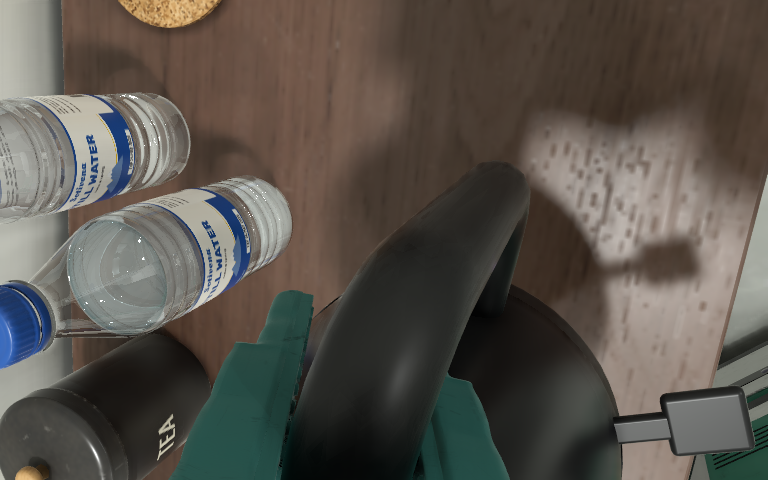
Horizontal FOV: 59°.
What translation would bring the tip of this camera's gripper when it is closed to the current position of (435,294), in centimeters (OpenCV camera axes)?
(2.0, -2.0, -8.4)

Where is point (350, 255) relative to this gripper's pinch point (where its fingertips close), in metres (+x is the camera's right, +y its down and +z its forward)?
(-0.011, -0.020, 0.241)

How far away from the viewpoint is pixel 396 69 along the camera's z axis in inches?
16.05

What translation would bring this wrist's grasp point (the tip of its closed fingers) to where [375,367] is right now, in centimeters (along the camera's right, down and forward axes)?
(0.9, -0.8, -9.2)

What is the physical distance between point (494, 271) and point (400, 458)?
0.13 m

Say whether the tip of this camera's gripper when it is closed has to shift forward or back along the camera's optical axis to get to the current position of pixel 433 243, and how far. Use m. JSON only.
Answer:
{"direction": "back", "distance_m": 0.075}

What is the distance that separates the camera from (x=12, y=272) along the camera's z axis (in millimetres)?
489

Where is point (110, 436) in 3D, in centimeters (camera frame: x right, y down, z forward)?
(-16.5, 11.9, 40.9)

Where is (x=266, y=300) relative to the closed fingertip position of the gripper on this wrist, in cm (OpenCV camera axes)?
(-7.2, 1.3, 26.9)

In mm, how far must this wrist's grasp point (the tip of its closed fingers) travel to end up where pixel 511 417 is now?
56

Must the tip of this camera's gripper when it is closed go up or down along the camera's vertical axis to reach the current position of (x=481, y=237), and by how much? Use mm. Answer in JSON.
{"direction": "up", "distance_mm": 30}

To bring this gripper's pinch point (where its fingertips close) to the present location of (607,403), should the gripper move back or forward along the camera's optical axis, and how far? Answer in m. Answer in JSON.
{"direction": "forward", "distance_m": 0.064}

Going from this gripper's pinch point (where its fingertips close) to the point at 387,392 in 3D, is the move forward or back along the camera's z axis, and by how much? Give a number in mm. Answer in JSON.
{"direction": "back", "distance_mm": 93}

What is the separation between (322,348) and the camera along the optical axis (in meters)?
0.12

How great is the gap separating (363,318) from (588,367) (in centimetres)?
17.8

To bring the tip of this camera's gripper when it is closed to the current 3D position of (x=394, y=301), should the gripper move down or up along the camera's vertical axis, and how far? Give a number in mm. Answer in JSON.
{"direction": "up", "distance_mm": 19}

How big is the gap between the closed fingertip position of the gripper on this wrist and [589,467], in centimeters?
9.3

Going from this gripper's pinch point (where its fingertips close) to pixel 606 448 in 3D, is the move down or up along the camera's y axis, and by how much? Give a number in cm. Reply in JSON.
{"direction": "down", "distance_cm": 4.6}

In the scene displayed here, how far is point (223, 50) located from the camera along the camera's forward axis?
44.0 cm
